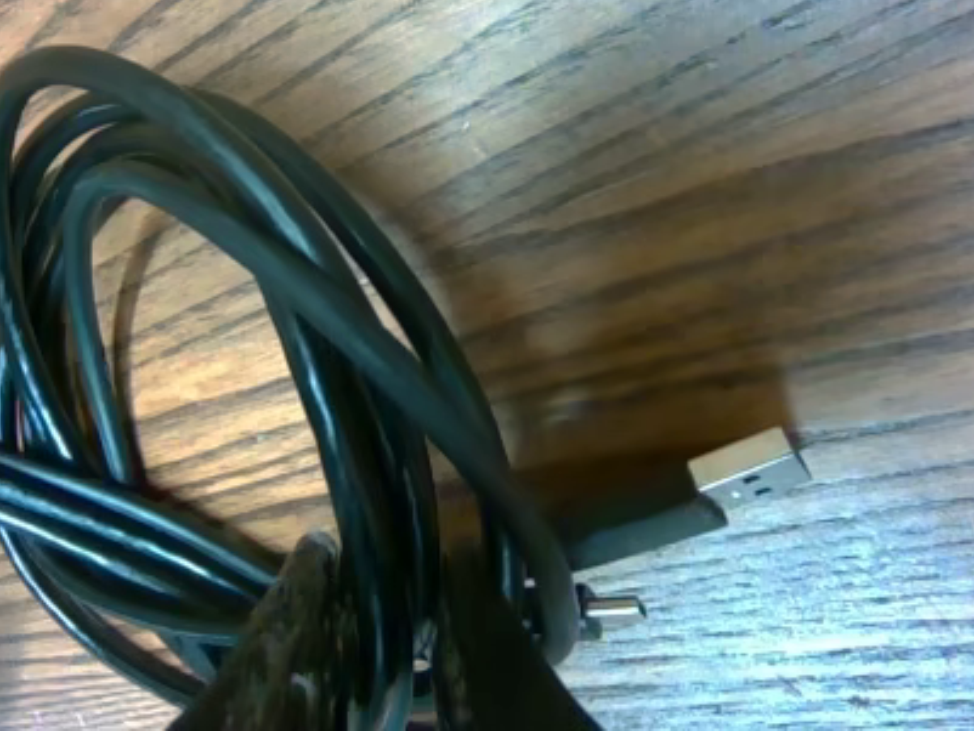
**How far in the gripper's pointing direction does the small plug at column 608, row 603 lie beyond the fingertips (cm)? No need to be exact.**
2 cm

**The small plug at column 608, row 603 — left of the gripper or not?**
nope

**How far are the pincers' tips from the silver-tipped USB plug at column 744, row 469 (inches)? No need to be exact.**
2 in

